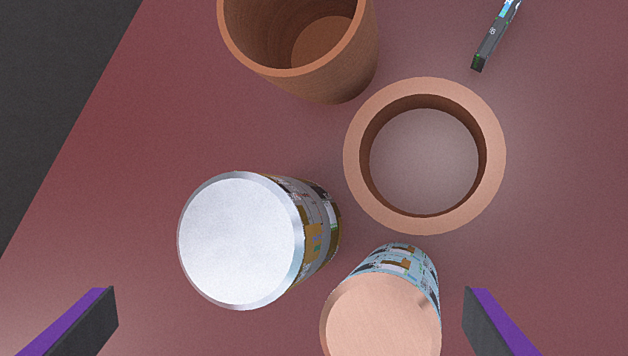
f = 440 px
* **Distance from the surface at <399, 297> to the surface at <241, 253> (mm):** 87 millimeters
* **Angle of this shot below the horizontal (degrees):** 75 degrees
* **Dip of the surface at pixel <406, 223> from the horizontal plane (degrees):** 0 degrees
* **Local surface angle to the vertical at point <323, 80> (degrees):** 1 degree
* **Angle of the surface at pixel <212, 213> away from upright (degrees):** 90 degrees
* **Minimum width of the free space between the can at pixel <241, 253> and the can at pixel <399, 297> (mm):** 22 millimeters
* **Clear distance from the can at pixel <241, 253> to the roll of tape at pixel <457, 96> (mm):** 20 millimeters
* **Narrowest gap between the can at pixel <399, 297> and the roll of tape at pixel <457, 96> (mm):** 11 millimeters
